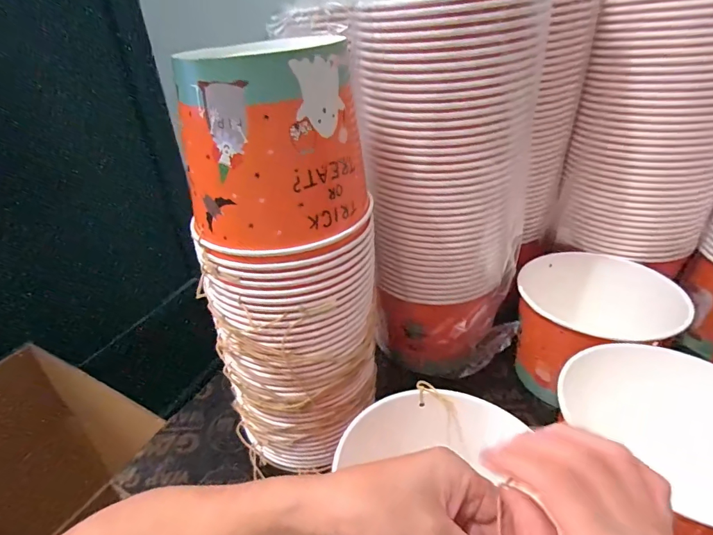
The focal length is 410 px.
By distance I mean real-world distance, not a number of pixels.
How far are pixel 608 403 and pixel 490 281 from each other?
15.7 cm

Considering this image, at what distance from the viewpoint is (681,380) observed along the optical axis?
38.4 cm

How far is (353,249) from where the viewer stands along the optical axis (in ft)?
1.14

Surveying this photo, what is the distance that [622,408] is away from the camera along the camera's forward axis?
0.39 meters

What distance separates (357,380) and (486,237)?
200mm

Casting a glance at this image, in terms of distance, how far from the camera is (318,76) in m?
0.27

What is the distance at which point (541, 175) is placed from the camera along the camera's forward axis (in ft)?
1.79

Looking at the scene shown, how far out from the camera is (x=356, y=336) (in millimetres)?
397

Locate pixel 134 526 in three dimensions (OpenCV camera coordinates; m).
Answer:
(-0.157, 0.183, 0.276)

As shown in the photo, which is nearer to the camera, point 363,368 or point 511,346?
point 363,368

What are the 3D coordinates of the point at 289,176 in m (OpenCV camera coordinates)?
(-0.048, -0.064, 0.286)

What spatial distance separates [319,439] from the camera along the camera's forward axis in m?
0.43

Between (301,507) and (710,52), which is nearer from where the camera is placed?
(301,507)

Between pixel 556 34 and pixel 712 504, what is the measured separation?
1.415 feet

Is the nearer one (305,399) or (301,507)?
(301,507)

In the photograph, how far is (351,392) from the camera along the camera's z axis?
42.6 centimetres

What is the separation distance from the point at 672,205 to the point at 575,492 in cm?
43.9

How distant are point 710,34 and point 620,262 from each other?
24.7 centimetres

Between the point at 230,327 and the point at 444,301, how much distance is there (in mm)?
244

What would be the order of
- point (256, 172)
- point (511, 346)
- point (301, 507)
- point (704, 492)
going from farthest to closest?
point (511, 346) > point (704, 492) > point (256, 172) > point (301, 507)

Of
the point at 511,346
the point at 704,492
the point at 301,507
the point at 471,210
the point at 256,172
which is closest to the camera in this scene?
the point at 301,507

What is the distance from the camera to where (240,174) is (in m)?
0.28

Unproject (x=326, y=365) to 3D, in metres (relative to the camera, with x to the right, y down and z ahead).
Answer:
(-0.029, 0.091, 0.383)
